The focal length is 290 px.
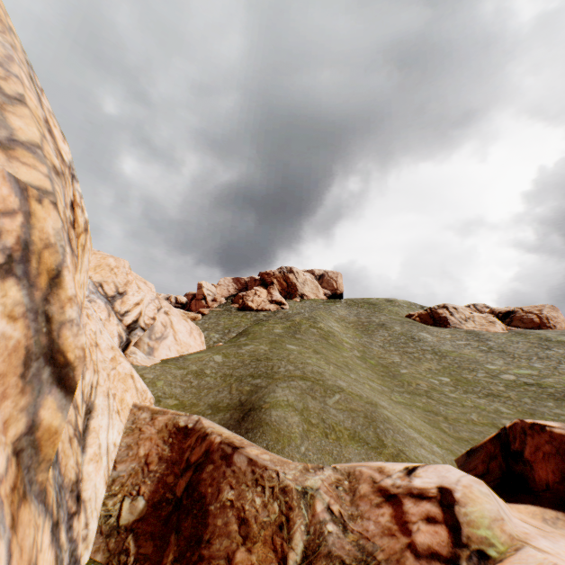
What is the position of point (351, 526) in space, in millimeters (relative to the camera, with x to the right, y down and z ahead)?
(1588, 5648, 6650)

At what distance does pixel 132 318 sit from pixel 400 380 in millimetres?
22203

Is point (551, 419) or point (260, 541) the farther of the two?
point (551, 419)

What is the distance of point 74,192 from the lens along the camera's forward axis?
7.23m

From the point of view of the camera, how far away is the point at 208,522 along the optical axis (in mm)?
7094

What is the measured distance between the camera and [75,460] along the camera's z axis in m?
6.29

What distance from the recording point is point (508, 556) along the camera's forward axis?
5080 mm

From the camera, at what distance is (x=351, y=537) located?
6403 mm

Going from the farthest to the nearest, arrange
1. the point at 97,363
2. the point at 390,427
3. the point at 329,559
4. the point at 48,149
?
the point at 390,427
the point at 97,363
the point at 329,559
the point at 48,149

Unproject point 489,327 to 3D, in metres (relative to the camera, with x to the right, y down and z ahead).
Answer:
(36.92, 8.12, 51.29)

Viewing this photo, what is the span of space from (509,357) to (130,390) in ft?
127

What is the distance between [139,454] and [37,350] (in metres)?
7.93

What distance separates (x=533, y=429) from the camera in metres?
9.59

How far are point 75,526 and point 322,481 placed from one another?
563 cm

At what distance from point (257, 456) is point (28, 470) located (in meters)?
5.74

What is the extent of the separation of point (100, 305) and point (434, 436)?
754 inches

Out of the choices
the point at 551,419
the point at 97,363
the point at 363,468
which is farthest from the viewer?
the point at 551,419

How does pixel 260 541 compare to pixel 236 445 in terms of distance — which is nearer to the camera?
pixel 260 541

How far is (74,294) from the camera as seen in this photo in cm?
506

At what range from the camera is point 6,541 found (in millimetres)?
3113

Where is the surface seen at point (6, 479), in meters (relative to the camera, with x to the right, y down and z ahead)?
(-3.27, 2.34, 3.42)

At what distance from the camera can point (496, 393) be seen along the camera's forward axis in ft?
75.2

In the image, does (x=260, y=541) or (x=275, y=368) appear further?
(x=275, y=368)
